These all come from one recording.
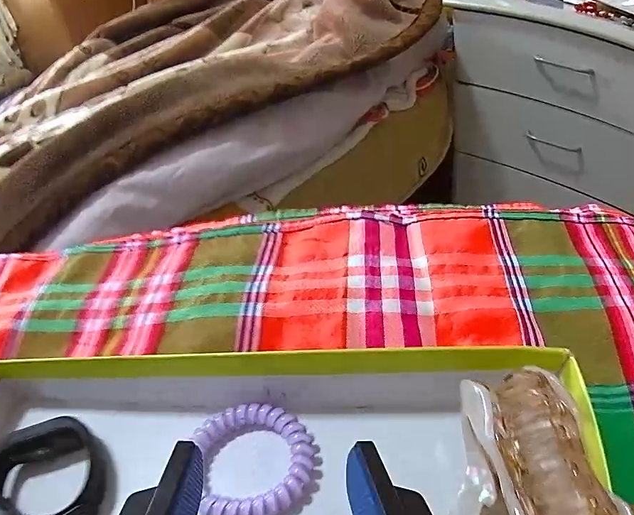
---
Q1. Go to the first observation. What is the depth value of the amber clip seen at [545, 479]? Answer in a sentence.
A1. From where the picture was taken, the amber clip seen at [545, 479] is about 9.4 cm away.

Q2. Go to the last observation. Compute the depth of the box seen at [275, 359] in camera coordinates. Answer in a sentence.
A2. The box seen at [275, 359] is at a depth of 15.8 cm.

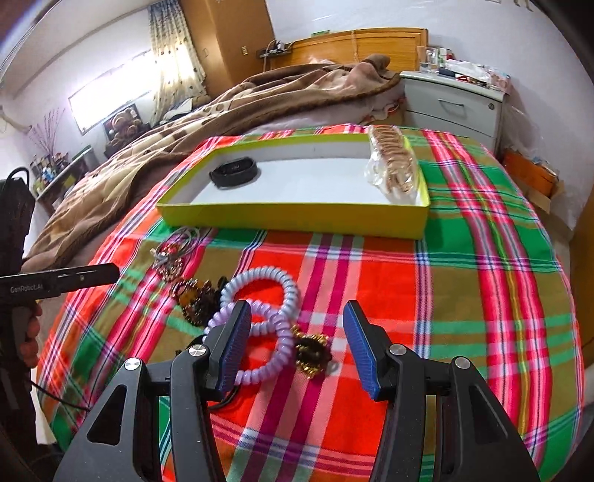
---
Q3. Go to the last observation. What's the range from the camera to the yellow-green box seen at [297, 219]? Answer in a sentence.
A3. The distance from the camera to the yellow-green box seen at [297, 219] comes out to 18.2 cm.

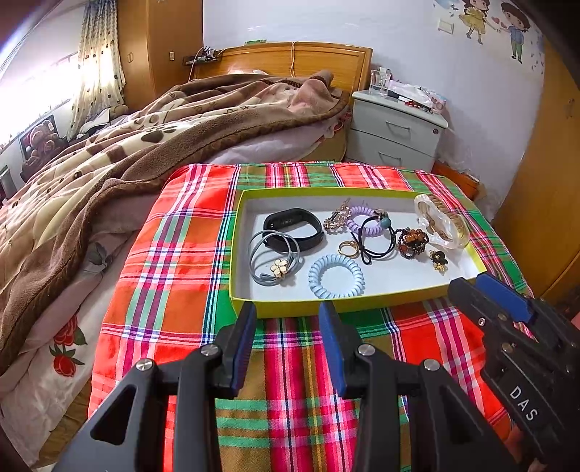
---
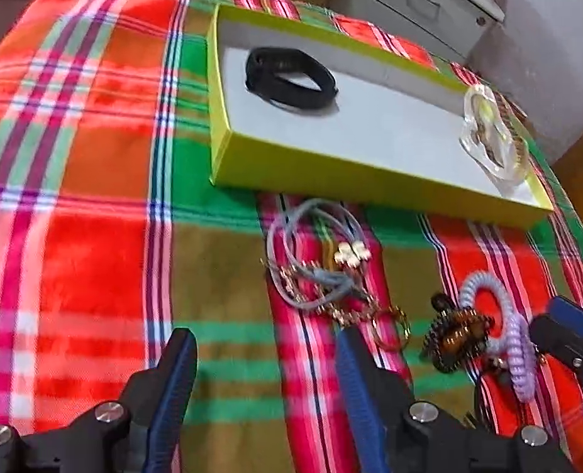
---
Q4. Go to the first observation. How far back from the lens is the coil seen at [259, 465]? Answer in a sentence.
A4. Looking through the camera, the coil seen at [259, 465] is about 15.3 cm away.

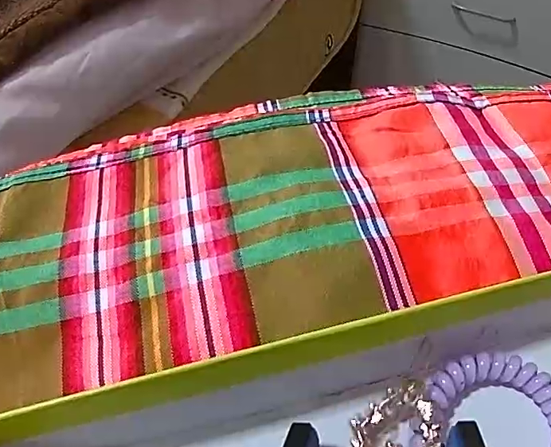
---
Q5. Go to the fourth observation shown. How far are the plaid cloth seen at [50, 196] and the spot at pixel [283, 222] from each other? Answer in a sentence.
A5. The spot at pixel [283, 222] lies at a distance from the plaid cloth seen at [50, 196] of about 10.9 cm.

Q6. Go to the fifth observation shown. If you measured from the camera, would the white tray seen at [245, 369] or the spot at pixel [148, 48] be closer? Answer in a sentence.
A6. Weighing the white tray seen at [245, 369] against the spot at pixel [148, 48] for camera distance, the nearer is the white tray seen at [245, 369].

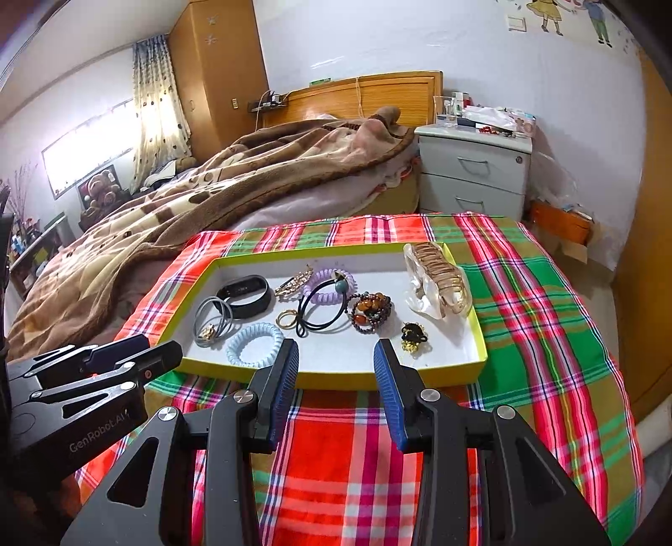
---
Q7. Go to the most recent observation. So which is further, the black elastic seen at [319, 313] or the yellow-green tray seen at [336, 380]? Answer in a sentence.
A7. Of the black elastic seen at [319, 313] and the yellow-green tray seen at [336, 380], the one farther from the camera is the black elastic.

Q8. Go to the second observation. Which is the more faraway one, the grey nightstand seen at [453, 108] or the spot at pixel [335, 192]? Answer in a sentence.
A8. In terms of distance to the camera, between the grey nightstand seen at [453, 108] and the spot at pixel [335, 192] the larger belongs to the grey nightstand seen at [453, 108].

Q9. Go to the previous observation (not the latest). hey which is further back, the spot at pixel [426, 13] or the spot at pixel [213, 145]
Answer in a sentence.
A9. Of the spot at pixel [426, 13] and the spot at pixel [213, 145], the one farther from the camera is the spot at pixel [426, 13].

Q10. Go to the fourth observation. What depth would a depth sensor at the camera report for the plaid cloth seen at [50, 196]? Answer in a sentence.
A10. The camera sees the plaid cloth seen at [50, 196] at a depth of 14.2 cm.

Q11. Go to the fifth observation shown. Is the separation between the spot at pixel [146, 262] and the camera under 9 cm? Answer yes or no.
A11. no

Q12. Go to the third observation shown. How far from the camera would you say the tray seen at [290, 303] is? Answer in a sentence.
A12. The tray seen at [290, 303] is at a depth of 16.2 cm.

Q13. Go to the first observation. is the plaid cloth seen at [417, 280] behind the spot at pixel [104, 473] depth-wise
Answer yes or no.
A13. yes

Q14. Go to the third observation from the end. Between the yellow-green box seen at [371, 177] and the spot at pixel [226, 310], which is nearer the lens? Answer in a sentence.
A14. Weighing the spot at pixel [226, 310] against the yellow-green box seen at [371, 177] for camera distance, the nearer is the spot at pixel [226, 310].

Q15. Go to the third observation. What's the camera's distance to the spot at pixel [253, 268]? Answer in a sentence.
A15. The range from the camera to the spot at pixel [253, 268] is 21.8 cm.

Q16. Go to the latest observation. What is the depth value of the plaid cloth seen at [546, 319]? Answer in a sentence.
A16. The plaid cloth seen at [546, 319] appears at a camera distance of 18.5 cm.

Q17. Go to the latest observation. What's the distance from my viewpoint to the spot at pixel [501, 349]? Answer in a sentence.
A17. From the lens, the spot at pixel [501, 349] is about 17.9 cm away.

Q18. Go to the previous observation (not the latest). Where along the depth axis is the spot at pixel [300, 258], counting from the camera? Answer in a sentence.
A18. The estimated depth of the spot at pixel [300, 258] from the camera is 16.1 cm.

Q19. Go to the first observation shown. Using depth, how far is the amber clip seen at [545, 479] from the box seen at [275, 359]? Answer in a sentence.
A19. The estimated distance from the box seen at [275, 359] to the amber clip seen at [545, 479] is 10.3 cm.

